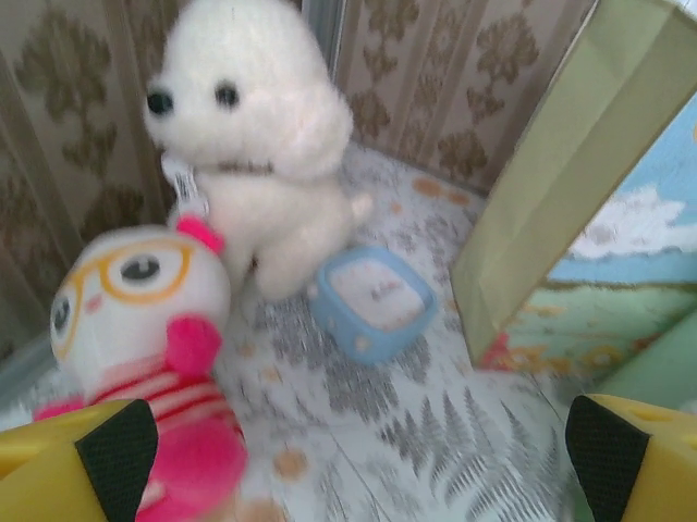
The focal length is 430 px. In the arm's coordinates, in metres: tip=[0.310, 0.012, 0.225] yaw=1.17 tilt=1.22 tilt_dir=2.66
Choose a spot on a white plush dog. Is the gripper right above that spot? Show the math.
White plush dog: pixel (245, 143)
Going straight down, the gripper lands: below the image
Offset right in the image ≈ -0.058 m
Offset up in the image ≈ 0.204 m
Image right, in the arm's axes = (cos(yaw), sin(yaw)) = (cos(1.17), sin(1.17)) = (0.390, 0.921)
Image up, in the arm's axes = (-sin(yaw), cos(yaw)) = (-0.921, 0.390)
Move = offset right × image right + offset up × image up = -0.058 × (0.390, 0.921) + 0.204 × (-0.921, 0.390) = (-0.211, 0.026) m
New position = tip + move = (0.310, 0.012) + (-0.211, 0.026) = (0.099, 0.038) m
Length of the move = √((-0.211)² + 0.026²) = 0.213 m
Lined up (within 0.02 m)? 0.213 ≥ 0.02, so no
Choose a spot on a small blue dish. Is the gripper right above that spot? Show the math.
Small blue dish: pixel (373, 303)
Going straight down, the gripper lands: below the image
Offset right in the image ≈ 0.053 m
Offset up in the image ≈ 0.175 m
Image right, in the arm's axes = (cos(yaw), sin(yaw)) = (cos(1.17), sin(1.17)) = (0.390, 0.921)
Image up, in the arm's axes = (-sin(yaw), cos(yaw)) = (-0.921, 0.390)
Move = offset right × image right + offset up × image up = 0.053 × (0.390, 0.921) + 0.175 × (-0.921, 0.390) = (-0.141, 0.117) m
New position = tip + move = (0.310, 0.012) + (-0.141, 0.117) = (0.169, 0.129) m
Length of the move = √((-0.141)² + 0.117²) = 0.183 m
Lined up (within 0.02 m)? 0.183 ≥ 0.02, so no
